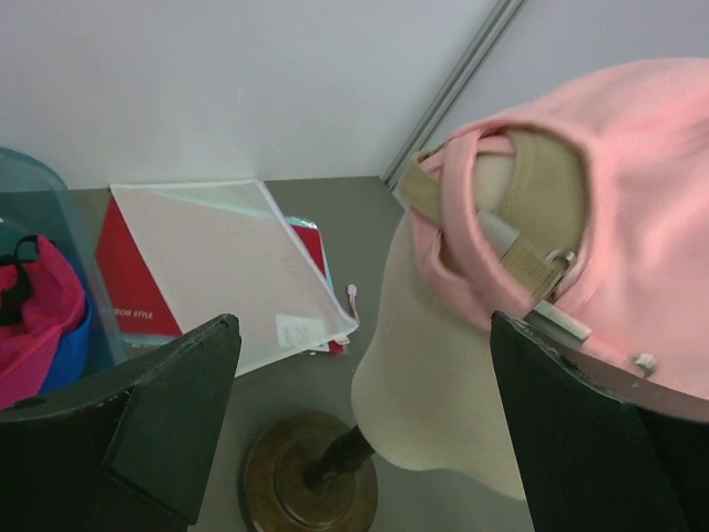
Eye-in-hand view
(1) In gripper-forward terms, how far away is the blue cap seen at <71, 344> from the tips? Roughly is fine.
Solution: I'd say 11 cm.
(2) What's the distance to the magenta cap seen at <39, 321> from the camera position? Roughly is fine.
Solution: About 40 cm from the camera.
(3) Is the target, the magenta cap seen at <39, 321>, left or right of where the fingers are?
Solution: Left, no doubt.
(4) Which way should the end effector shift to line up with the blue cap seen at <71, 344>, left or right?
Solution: Left.
